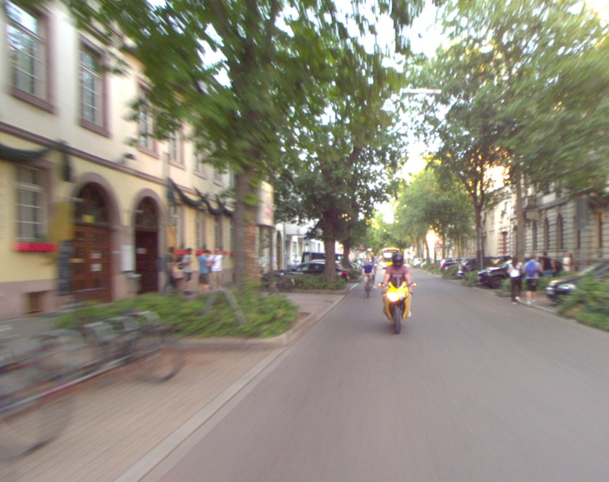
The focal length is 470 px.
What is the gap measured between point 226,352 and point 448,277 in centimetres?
2961

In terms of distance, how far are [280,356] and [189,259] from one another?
10.9 meters

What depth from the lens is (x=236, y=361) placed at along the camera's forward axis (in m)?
8.06

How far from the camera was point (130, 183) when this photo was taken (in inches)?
671

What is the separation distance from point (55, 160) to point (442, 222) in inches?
1159

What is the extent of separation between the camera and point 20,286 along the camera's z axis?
12107 mm

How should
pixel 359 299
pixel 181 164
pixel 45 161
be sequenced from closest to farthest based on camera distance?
pixel 45 161 < pixel 359 299 < pixel 181 164

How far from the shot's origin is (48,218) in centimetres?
1313

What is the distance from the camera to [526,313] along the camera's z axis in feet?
43.8

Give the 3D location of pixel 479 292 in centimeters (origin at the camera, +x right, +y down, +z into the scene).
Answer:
(853, 249, 2152)

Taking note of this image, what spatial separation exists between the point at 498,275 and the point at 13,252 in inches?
780

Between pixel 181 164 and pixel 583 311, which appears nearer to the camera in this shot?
pixel 583 311

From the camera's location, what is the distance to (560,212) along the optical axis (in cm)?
2818

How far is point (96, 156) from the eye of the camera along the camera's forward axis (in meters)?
15.2

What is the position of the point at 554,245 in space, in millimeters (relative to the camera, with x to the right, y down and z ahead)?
(16813, 306, 29229)

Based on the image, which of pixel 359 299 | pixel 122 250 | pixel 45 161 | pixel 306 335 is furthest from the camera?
pixel 359 299

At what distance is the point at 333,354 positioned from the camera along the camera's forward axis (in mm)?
8445

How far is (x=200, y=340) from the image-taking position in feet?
28.8

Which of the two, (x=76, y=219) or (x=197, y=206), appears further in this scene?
(x=197, y=206)

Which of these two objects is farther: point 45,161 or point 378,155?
point 378,155

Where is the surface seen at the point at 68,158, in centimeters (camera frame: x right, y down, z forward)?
(-607, -214, 1395)

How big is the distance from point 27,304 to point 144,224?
21.7 ft

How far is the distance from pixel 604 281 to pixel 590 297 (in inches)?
65.1
